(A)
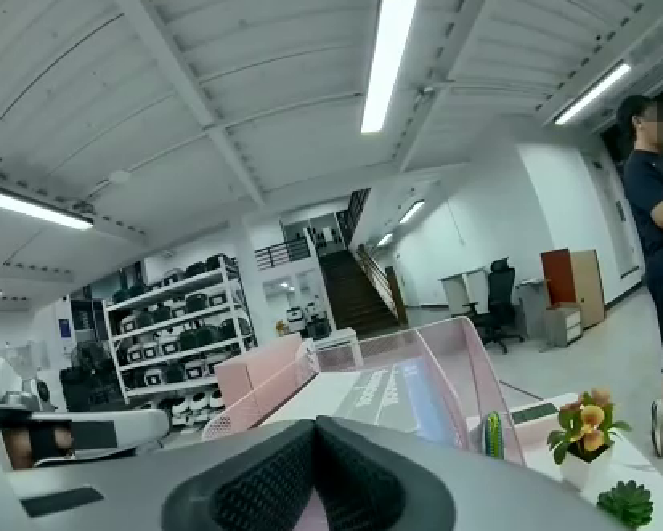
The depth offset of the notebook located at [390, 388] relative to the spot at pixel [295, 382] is -0.4 feet.
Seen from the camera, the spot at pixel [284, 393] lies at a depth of 1.2 feet.
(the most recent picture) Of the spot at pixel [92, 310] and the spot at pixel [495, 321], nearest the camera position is the spot at pixel [495, 321].
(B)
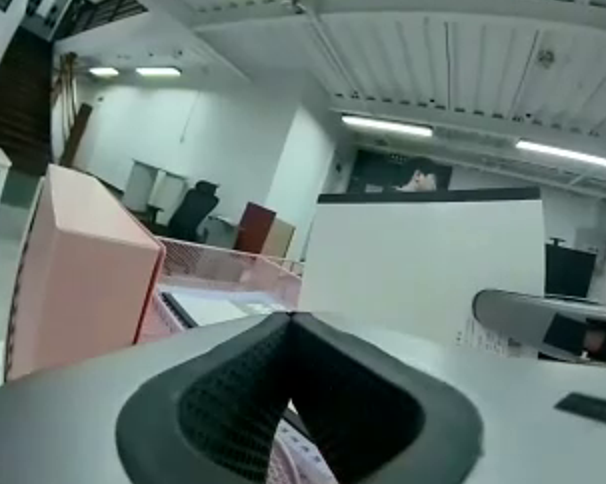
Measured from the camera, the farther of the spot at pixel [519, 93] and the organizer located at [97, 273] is the spot at pixel [519, 93].
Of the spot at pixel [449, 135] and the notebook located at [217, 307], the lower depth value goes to the notebook located at [217, 307].
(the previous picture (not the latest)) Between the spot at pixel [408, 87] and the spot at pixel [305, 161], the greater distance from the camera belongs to the spot at pixel [305, 161].
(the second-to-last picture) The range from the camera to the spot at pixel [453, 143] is 10.7 feet.
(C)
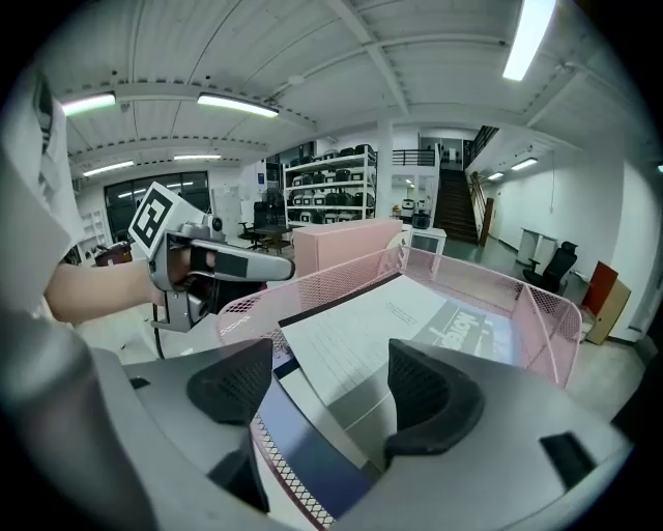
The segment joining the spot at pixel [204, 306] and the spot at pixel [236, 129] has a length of 14.0 feet.
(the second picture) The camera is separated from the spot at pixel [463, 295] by 0.7 feet.
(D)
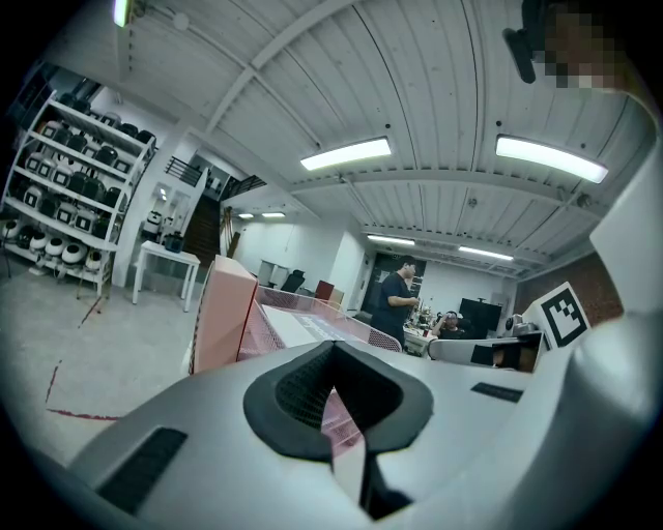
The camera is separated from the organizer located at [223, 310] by 0.6 feet.
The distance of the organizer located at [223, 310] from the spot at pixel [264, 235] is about 18.5 feet.
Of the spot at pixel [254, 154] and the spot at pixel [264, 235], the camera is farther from the spot at pixel [264, 235].
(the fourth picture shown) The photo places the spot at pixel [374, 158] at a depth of 6.3 feet.
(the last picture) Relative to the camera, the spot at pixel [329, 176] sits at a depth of 8.7 feet.
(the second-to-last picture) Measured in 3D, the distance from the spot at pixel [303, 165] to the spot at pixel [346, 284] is 11.2 feet.
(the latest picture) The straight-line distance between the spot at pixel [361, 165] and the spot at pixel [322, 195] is 4.9 feet.
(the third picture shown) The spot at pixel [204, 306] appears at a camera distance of 0.5 feet.
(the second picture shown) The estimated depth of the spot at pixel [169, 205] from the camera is 12.8 feet.
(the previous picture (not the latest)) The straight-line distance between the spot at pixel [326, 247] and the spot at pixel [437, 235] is 7.3 feet.
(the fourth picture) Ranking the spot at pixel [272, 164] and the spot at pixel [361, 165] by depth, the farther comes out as the spot at pixel [272, 164].
